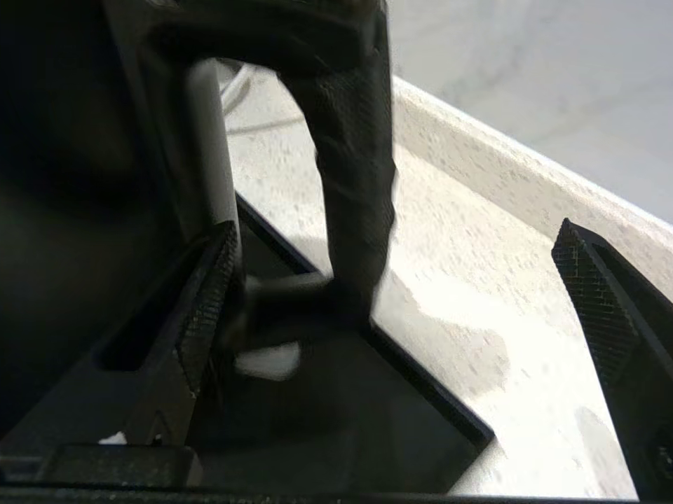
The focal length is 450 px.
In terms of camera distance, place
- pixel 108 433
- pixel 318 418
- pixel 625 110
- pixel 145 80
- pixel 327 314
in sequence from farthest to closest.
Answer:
pixel 625 110, pixel 318 418, pixel 327 314, pixel 145 80, pixel 108 433

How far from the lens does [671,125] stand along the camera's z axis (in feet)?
0.813

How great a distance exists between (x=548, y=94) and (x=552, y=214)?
79 millimetres

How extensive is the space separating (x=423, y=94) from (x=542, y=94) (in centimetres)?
8.8

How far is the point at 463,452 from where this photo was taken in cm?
20.4

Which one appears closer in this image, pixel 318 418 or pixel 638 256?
pixel 318 418

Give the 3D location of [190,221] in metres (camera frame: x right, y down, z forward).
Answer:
(-0.043, -0.009, 0.135)

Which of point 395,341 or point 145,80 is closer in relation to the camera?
point 145,80

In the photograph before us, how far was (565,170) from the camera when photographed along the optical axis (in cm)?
29.1

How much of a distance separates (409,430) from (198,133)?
16.2 cm

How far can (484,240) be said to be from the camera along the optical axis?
0.304 metres

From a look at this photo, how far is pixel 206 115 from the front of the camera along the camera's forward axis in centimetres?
11.8

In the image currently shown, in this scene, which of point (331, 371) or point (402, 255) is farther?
point (402, 255)

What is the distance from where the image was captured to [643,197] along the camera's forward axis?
275 millimetres

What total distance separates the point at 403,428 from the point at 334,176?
0.457ft

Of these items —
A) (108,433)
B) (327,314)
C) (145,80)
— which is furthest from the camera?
(327,314)

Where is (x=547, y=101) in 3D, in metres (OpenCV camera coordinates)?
(0.138, -0.098, 0.289)

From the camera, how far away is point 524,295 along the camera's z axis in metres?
0.274

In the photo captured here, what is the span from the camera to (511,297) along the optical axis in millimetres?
273

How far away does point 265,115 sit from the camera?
37.9cm

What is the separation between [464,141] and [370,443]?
0.727 feet

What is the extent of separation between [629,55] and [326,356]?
0.782 feet

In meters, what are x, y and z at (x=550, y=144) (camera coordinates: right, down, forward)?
(0.145, -0.073, 0.298)
